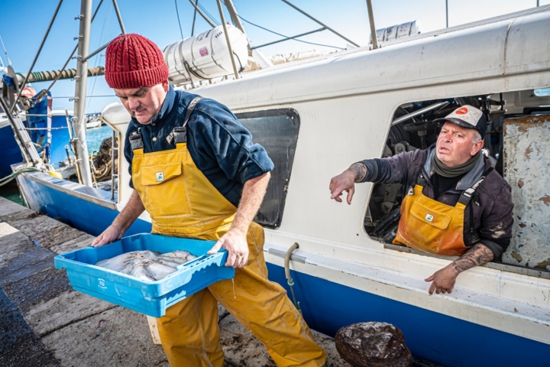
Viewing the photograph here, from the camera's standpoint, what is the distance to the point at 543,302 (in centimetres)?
153

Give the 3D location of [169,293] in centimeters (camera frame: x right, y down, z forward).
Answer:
(-42, 44, 137)

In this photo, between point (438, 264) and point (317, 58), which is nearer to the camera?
point (438, 264)

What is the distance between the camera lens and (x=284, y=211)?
2465mm

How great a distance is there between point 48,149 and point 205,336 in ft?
48.0

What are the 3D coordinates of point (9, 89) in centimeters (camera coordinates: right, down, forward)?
(-685, -241, 885)

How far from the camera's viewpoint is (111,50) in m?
1.58

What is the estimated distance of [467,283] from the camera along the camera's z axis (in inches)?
68.1

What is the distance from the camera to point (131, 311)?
3043 millimetres

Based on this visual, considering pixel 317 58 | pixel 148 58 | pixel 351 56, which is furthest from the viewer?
pixel 317 58

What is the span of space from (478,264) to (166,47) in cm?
348

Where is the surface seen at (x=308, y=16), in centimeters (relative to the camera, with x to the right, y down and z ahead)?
(29, -143, 293)

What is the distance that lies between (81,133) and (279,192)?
488cm

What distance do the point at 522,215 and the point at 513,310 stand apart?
0.53 meters

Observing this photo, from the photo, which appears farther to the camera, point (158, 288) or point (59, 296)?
point (59, 296)

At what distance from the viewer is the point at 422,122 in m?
3.07

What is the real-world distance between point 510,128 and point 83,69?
217 inches

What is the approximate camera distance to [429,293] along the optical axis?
69.1 inches

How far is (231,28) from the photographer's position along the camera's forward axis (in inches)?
129

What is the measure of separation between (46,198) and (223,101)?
638 cm

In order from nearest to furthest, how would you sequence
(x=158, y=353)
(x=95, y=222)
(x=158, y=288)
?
(x=158, y=288) → (x=158, y=353) → (x=95, y=222)

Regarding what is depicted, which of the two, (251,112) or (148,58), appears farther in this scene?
(251,112)

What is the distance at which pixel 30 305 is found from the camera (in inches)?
135
